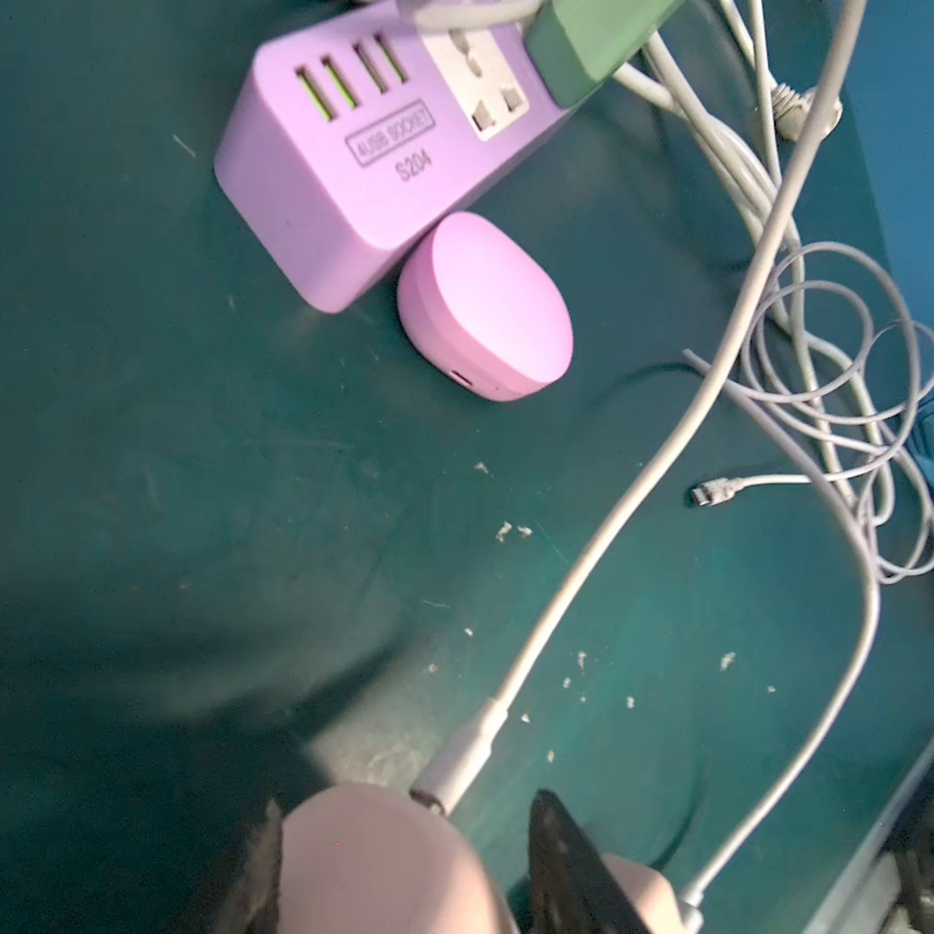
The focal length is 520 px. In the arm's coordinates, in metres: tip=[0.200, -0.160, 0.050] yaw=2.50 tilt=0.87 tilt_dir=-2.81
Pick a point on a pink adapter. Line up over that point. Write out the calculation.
Pink adapter: pixel (380, 858)
Where the gripper would land: (404, 805)
Gap right in the picture ≈ -0.007 m
Gap up in the picture ≈ -0.005 m
Picture right, in the arm's axes = (cos(yaw), sin(yaw)) = (cos(2.50), sin(2.50)) = (-0.801, 0.598)
Picture up, in the arm's axes = (-sin(yaw), cos(yaw)) = (-0.598, -0.801)
Move = gap right * picture right + gap up * picture up = -0.007 * (-0.801, 0.598) + (-0.005) * (-0.598, -0.801) = (0.009, 0.000) m
New position = tip + move = (0.200, -0.160) + (0.009, 0.000) = (0.209, -0.160) m
Length of the move = sqrt(0.009^2 + 0.000^2) = 0.009 m
Already lined up (within 0.02 m)? 0.009 < 0.02, so yes
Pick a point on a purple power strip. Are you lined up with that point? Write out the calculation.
Purple power strip: pixel (354, 179)
Where the gripper would land: (404, 805)
Gap right in the picture ≈ -0.009 m
Gap up in the picture ≈ 0.124 m
Picture right, in the arm's axes = (cos(yaw), sin(yaw)) = (cos(2.50), sin(2.50)) = (-0.801, 0.598)
Picture up, in the arm's axes = (-sin(yaw), cos(yaw)) = (-0.598, -0.801)
Move = gap right * picture right + gap up * picture up = -0.009 * (-0.801, 0.598) + 0.124 * (-0.598, -0.801) = (-0.067, -0.105) m
New position = tip + move = (0.200, -0.160) + (-0.067, -0.105) = (0.133, -0.265) m
Length of the move = sqrt((-0.067)^2 + (-0.105)^2) = 0.125 m
Lined up (within 0.02 m)? 0.125 >= 0.02, so no
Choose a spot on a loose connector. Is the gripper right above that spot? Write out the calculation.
Loose connector: pixel (710, 492)
Where the gripper would land: (404, 805)
Gap right in the picture ≈ 0.196 m
Gap up in the picture ≈ 0.087 m
Picture right, in the arm's axes = (cos(yaw), sin(yaw)) = (cos(2.50), sin(2.50)) = (-0.801, 0.598)
Picture up, in the arm's axes = (-sin(yaw), cos(yaw)) = (-0.598, -0.801)
Move = gap right * picture right + gap up * picture up = 0.196 * (-0.801, 0.598) + 0.087 * (-0.598, -0.801) = (-0.209, 0.048) m
New position = tip + move = (0.200, -0.160) + (-0.209, 0.048) = (-0.009, -0.112) m
Length of the move = sqrt((-0.209)^2 + 0.048^2) = 0.214 m
Lined up (within 0.02 m)? 0.214 >= 0.02, so no
